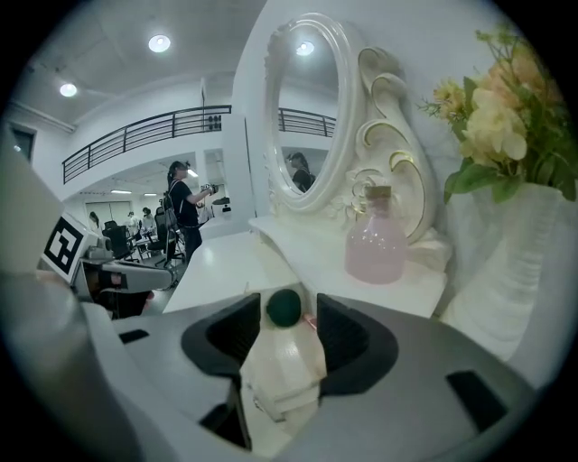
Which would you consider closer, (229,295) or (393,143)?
(393,143)

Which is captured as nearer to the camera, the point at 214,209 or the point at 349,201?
the point at 349,201

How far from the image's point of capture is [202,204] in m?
2.449

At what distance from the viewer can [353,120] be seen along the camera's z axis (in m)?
0.169

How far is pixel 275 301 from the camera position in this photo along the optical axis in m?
0.187

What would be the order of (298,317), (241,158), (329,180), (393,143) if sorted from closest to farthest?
1. (393,143)
2. (298,317)
3. (329,180)
4. (241,158)

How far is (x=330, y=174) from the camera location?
24.9cm

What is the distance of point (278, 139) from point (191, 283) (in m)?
0.653

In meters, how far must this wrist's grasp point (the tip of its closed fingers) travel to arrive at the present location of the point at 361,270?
0.099

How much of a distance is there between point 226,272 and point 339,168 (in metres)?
0.395

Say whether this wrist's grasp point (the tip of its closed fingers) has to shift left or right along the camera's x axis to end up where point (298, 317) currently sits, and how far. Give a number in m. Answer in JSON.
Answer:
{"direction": "right", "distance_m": 0.022}

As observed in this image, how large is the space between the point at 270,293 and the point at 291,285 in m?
0.035

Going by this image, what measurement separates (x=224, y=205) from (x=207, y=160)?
1.493 meters

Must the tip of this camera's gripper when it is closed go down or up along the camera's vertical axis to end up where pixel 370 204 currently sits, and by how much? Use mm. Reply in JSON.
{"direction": "up", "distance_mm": 81}

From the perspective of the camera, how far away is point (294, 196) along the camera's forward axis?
0.447 m

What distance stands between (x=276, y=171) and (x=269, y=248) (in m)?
0.323

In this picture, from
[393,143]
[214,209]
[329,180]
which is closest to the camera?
[393,143]

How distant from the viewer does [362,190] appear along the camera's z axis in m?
0.187

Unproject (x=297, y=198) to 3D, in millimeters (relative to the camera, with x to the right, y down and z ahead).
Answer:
(26, -93, 406)

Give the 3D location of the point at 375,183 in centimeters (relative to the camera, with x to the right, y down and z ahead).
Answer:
(12.1, -6.4, 16.7)

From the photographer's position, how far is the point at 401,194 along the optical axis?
14.9 centimetres

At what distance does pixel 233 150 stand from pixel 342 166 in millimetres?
1366

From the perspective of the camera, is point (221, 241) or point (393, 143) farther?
point (221, 241)

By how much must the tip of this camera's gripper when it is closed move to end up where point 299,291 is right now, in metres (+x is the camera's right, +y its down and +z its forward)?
(0.024, 0.045, 0.098)

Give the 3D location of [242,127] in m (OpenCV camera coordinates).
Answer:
(-0.479, -1.053, 1.176)

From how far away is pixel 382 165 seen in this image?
164 millimetres

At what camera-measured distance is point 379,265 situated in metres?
0.131
